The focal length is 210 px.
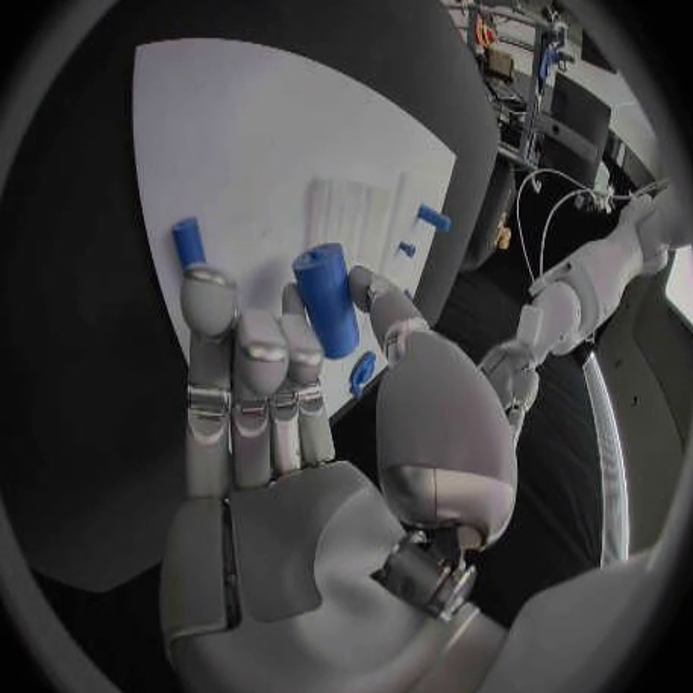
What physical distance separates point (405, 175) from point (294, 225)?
140 millimetres

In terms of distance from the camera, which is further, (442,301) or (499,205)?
(499,205)

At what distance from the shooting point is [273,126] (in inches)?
3.46

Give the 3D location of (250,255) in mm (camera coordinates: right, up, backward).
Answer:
(-64, 50, -122)

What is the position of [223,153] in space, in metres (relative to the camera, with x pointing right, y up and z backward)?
(-0.065, 0.084, -0.078)

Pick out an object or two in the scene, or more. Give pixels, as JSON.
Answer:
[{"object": "blue cylinder", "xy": [328, 297]}]

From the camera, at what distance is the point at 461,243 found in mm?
503

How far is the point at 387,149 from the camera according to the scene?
0.507 feet

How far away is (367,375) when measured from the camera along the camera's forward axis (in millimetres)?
355

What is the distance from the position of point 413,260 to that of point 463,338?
1.354 meters

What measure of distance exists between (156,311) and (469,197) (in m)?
0.567

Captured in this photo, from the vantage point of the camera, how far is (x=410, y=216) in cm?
23.3

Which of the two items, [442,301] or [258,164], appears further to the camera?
[442,301]

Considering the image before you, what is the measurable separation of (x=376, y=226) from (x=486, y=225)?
4.283 feet

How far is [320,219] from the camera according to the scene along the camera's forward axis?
0.486 ft

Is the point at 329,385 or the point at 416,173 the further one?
the point at 329,385

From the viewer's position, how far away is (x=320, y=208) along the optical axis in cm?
14.3

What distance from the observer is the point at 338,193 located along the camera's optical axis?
0.147 m
